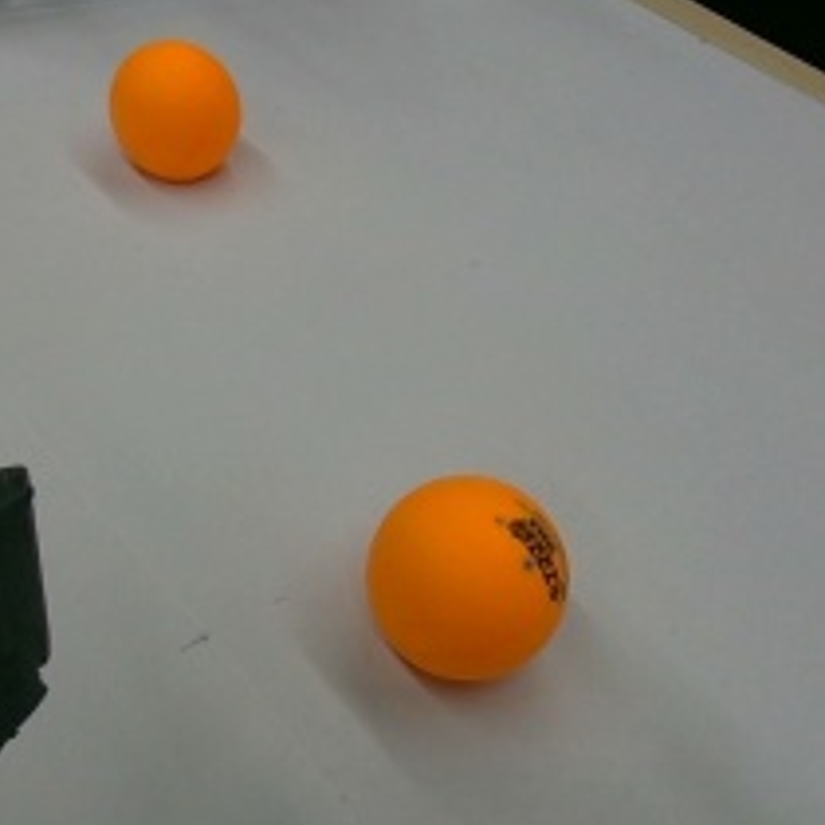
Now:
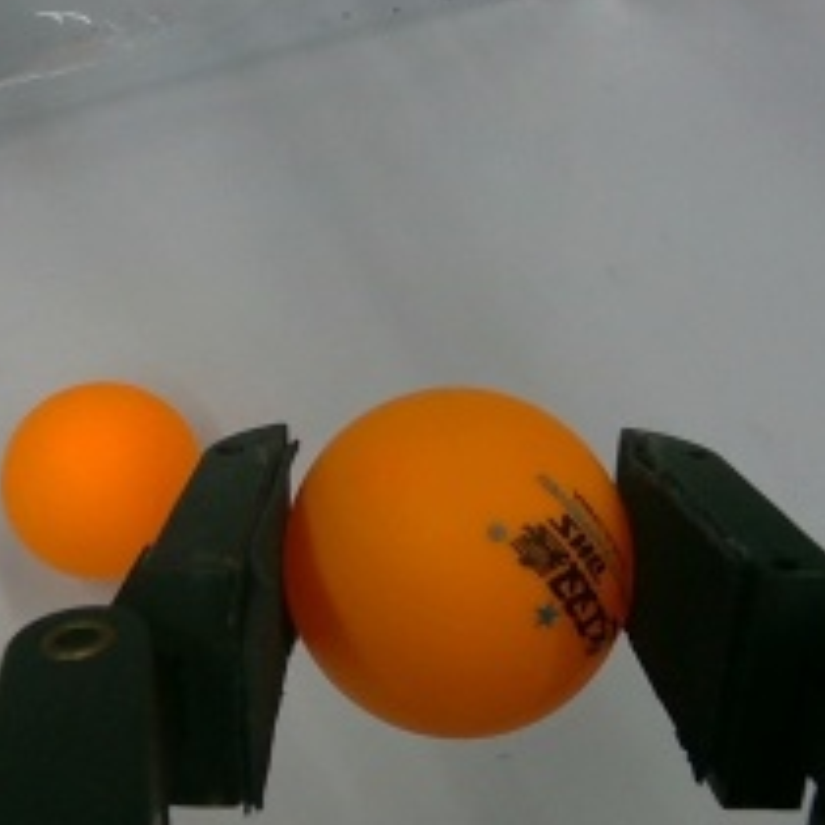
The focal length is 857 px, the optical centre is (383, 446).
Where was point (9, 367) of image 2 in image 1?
[86, 105]
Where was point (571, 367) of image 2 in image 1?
[459, 109]
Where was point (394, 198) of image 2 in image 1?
[321, 42]
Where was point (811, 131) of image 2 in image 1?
[575, 22]
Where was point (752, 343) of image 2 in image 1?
[571, 101]
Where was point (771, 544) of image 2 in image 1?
on the gripper
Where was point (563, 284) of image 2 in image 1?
[442, 77]
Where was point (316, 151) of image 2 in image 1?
[264, 23]
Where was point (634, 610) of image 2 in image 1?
on the gripper
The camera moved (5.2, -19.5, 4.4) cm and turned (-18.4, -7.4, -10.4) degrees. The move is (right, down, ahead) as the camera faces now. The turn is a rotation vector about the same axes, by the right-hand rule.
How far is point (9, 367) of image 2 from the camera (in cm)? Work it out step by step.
Match in image 1: (86, 105)
Lens distortion: small
With the camera's turn undone = (86, 105) rotated by (18.4, 7.4, 10.4) degrees = (260, -305)
Disparity in y = -305 - 367 = -672 px
Pixels from centre = -305 - 446 = -751 px
Depth = (focal length * move down - pixels from centre * move ahead) / disparity = (857 * (-19.5) - (-751) * 4.4) / (-672) = (-16711.5 - (-3304.4)) / (-672) = -13407.1 / (-672) = 20.0 cm
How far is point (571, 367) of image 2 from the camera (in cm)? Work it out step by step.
Match in image 1: (459, 109)
Lens distortion: small
With the camera's turn undone = (459, 109) rotated by (18.4, 7.4, 10.4) degrees = (705, -247)
Disparity in y = -247 - 367 = -614 px
Pixels from centre = -247 - 446 = -693 px
Depth = (focal length * move down - pixels from centre * move ahead) / disparity = (857 * (-19.5) - (-693) * 4.4) / (-614) = (-16711.5 - (-3049.2)) / (-614) = -13662.3 / (-614) = 22.3 cm
